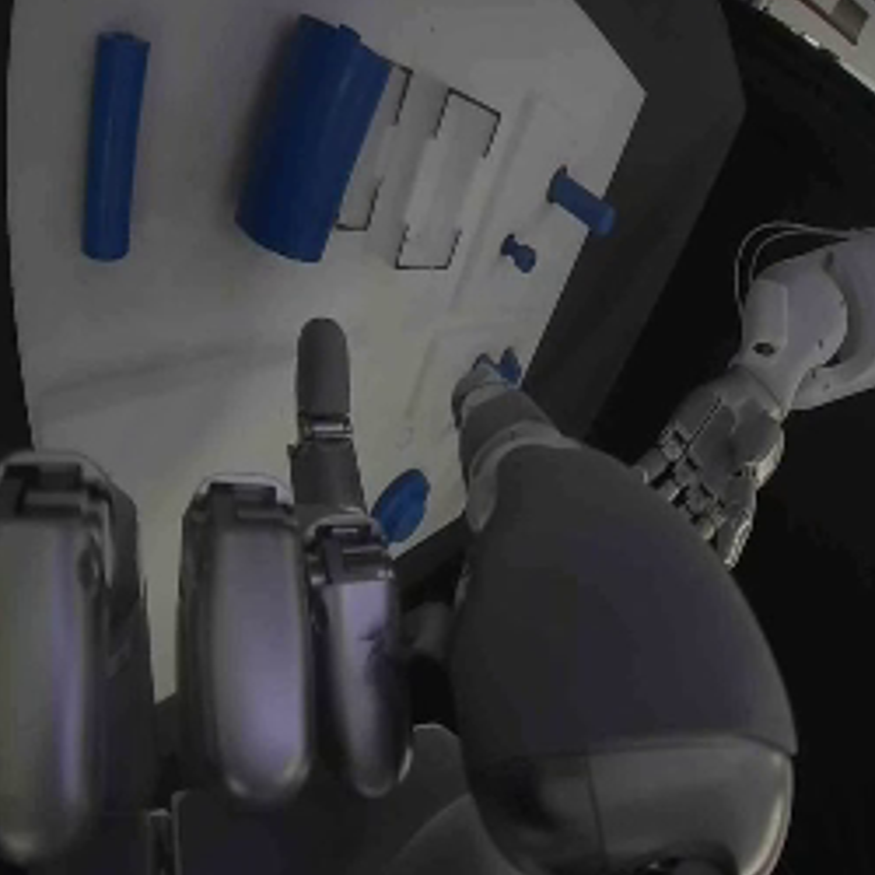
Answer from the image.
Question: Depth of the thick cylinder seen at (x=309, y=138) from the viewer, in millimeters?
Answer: 128

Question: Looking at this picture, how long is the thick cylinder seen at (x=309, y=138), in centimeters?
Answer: 6.0

